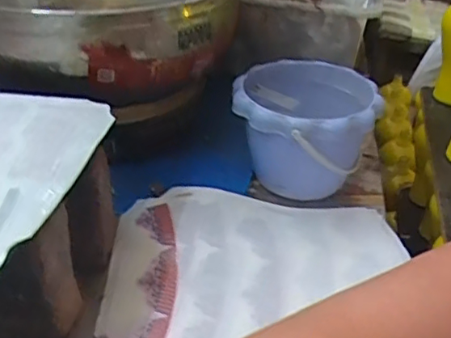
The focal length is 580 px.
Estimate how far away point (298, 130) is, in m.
0.585
